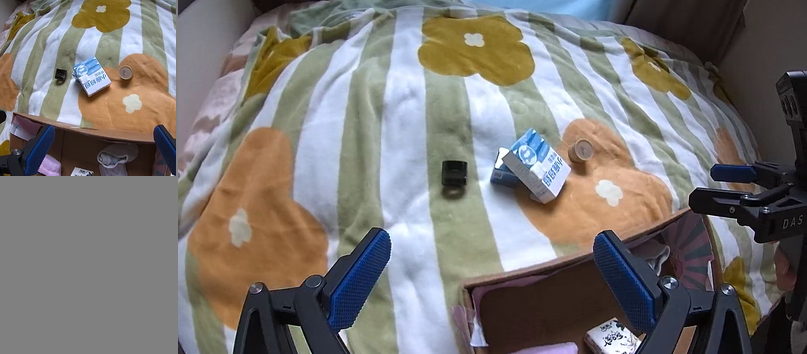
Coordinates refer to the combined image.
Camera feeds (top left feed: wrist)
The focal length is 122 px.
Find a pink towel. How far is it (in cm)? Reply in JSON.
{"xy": [50, 168], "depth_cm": 22.3}
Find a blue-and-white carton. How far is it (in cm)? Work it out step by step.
Location: (92, 79)
Edge pixels: (80, 83), (103, 68)
Apparent span = sqrt((103 - 80)^2 + (83 - 68)^2) = 27 px
Physical span ≈ 6.4 cm
Depth = focal length * physical span / apparent span = 122 * 6.4 / 27 = 28.9 cm
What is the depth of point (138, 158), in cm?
21.6
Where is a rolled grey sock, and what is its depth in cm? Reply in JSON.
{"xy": [117, 154], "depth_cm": 20.3}
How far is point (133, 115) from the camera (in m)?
0.252
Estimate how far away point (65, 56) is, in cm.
34.4
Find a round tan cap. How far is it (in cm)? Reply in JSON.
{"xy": [125, 73], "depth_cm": 27.8}
